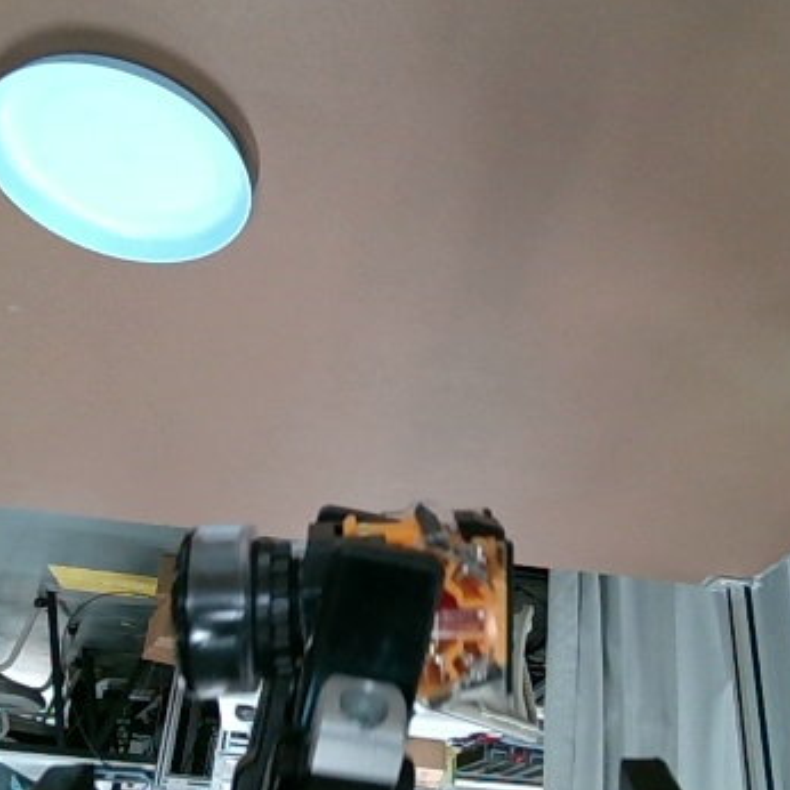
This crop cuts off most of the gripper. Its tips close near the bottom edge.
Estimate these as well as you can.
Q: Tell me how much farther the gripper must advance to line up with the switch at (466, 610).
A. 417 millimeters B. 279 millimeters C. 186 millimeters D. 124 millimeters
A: C.
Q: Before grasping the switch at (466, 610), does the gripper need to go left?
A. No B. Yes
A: A.
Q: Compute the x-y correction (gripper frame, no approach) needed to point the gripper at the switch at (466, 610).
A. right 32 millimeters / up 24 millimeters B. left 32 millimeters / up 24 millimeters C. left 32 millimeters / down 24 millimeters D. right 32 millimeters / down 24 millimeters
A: D.
